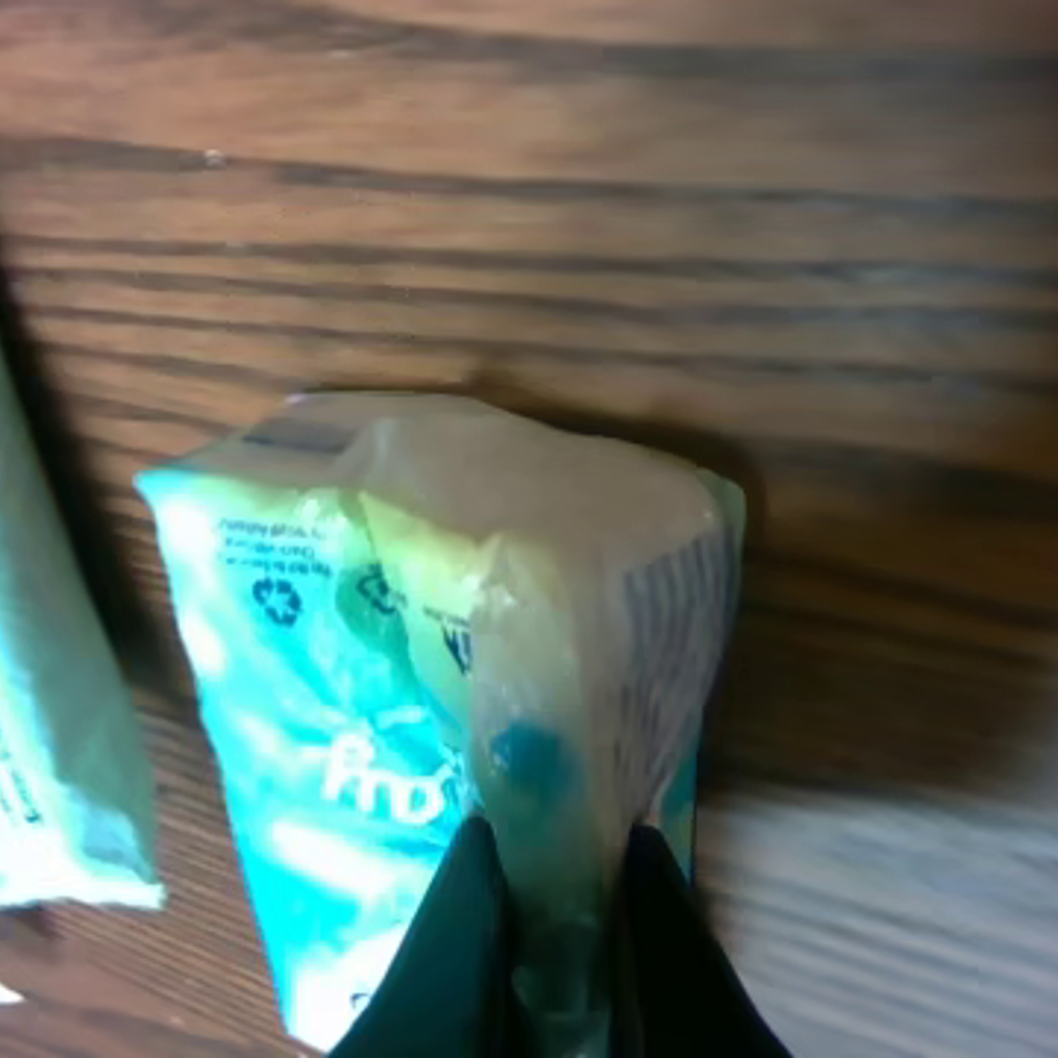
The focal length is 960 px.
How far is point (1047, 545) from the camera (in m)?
0.077
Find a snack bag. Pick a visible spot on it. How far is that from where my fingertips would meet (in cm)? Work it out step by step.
Where the fingertips would meet: at (591, 874), depth ≈ 9.5 cm
Snack bag: at (456, 571), depth ≈ 7.5 cm
Ahead = object depth - fingertip depth = 7.5 - 9.5 = -2.0 cm
Right of the fingertips ≈ -1.1 cm
Down from the fingertips ≈ -3.1 cm
Distance = sqrt(ahead^2 + right^2 + down^2) = sqrt((-2.0)^2 + (-1.1)^2 + (-3.1)^2) = 3.8 cm
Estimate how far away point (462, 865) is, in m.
0.080
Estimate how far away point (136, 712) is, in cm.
14.2
